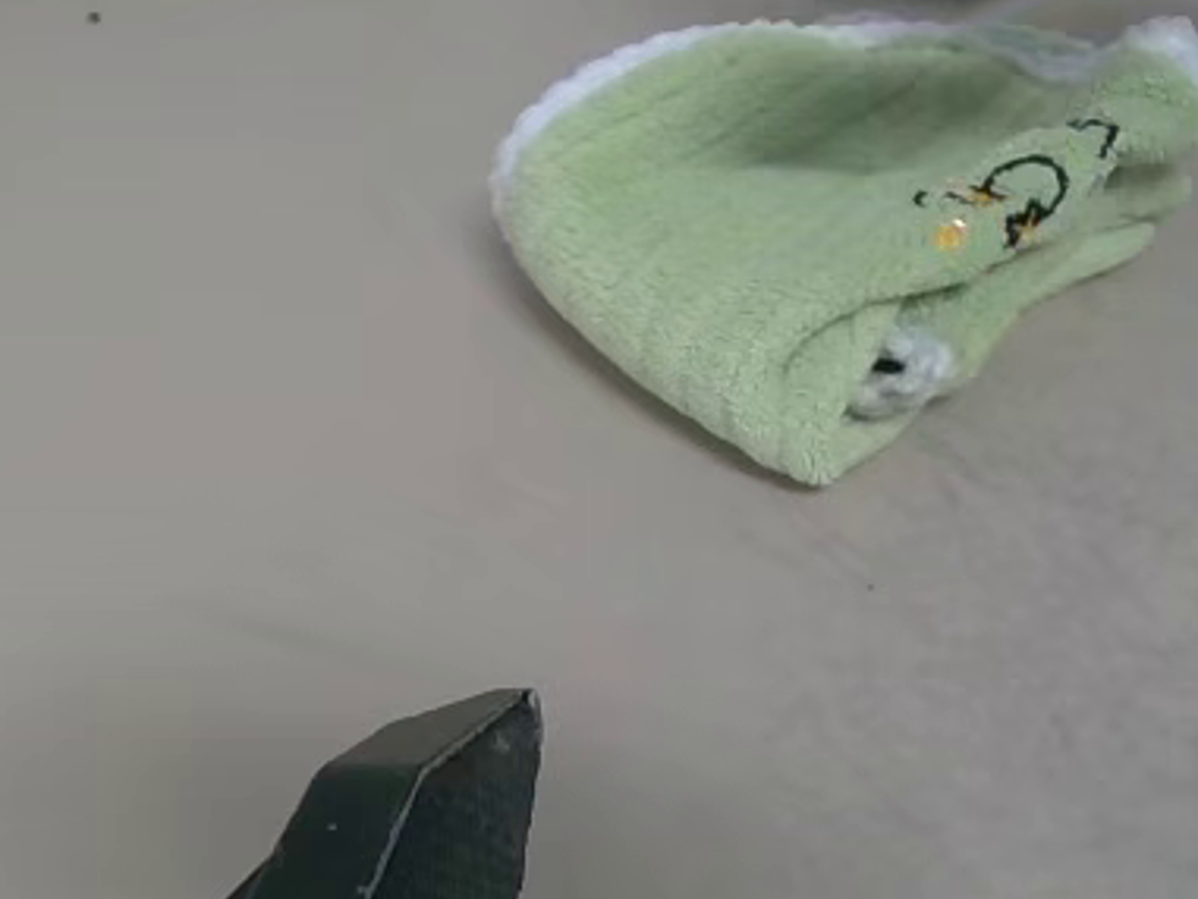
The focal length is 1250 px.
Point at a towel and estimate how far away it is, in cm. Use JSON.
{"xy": [847, 224], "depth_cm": 26.7}
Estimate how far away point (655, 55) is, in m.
0.286
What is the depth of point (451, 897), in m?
0.080
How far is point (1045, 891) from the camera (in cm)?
20.1
